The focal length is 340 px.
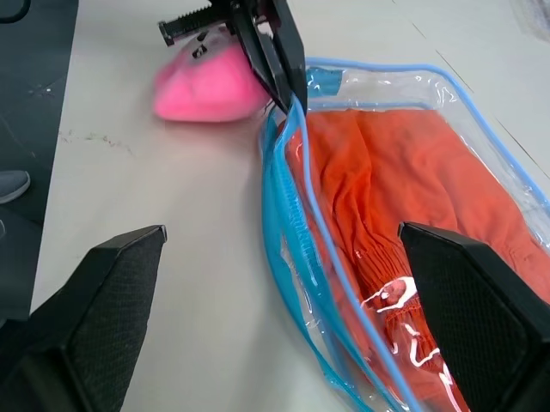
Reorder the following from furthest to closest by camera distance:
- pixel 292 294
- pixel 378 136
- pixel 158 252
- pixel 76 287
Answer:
pixel 378 136 > pixel 292 294 > pixel 158 252 > pixel 76 287

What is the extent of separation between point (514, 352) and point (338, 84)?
0.256 m

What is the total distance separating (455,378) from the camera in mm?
74

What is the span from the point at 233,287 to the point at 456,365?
12.9 cm

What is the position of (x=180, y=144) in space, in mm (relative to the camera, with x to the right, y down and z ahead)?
(-63, -42, 242)

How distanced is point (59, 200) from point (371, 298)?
0.189 m

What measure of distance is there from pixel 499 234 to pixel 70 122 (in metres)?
0.298

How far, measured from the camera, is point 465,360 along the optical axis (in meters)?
0.071

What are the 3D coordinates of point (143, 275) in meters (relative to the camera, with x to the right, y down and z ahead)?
(-0.032, 0.018, 0.085)

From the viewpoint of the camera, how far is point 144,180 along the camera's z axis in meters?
0.221

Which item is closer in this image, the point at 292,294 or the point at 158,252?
the point at 158,252

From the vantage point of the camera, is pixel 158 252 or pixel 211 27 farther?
pixel 211 27

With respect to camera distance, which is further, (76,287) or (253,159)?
(253,159)

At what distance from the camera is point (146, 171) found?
226 mm

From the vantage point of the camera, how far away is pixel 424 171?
0.230 meters

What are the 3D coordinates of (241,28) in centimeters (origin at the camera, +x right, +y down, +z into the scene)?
(-1.7, -10.5, 20.3)

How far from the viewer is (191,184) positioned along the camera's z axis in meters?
0.223

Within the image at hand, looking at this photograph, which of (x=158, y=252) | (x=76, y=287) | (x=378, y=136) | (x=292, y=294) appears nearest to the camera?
(x=76, y=287)

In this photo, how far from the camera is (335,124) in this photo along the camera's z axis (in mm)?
243

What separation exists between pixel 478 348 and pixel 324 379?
11.6cm

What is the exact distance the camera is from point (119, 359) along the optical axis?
0.230ft

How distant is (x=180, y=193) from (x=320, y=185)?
3.51 inches

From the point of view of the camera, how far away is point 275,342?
174 millimetres
